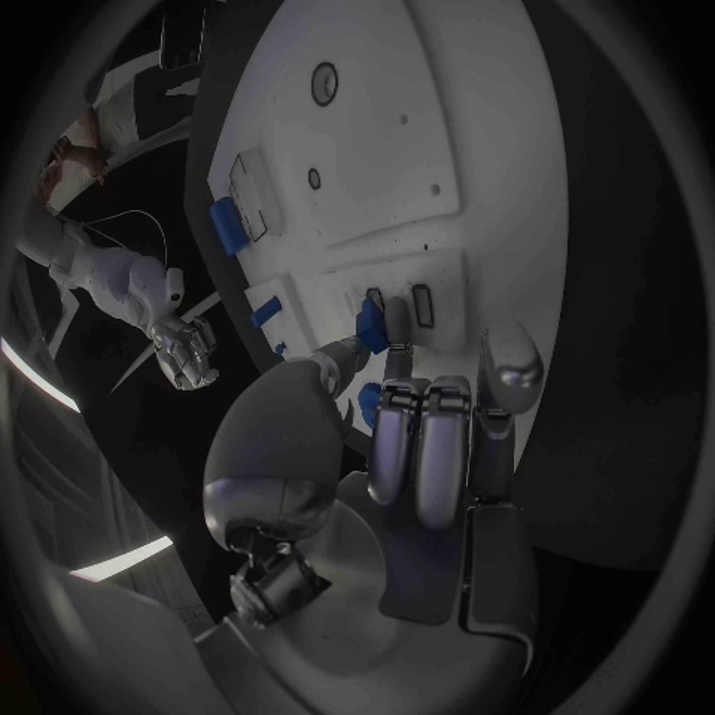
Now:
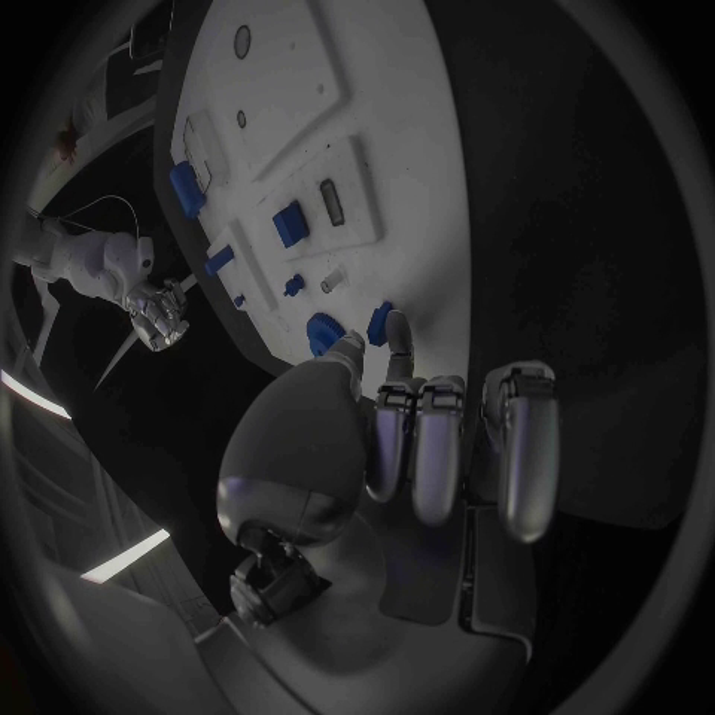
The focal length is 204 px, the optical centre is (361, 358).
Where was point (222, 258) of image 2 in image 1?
[268, 310]
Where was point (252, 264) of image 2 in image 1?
[303, 322]
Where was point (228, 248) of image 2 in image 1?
[275, 299]
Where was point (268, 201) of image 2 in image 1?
[339, 276]
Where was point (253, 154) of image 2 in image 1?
[326, 222]
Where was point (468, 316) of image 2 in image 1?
[531, 420]
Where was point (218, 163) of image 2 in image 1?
[273, 214]
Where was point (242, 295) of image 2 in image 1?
[283, 343]
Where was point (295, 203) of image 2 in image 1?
[377, 292]
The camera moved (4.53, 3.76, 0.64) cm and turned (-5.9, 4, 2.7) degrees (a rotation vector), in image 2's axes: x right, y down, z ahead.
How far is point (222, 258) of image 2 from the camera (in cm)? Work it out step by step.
In image 1: (268, 310)
Lens distortion: too large to triangulate
Depth ≈ 20.2 cm
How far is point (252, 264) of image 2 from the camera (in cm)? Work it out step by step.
In image 1: (303, 322)
Lens distortion: too large to triangulate
Depth ≈ 21.5 cm
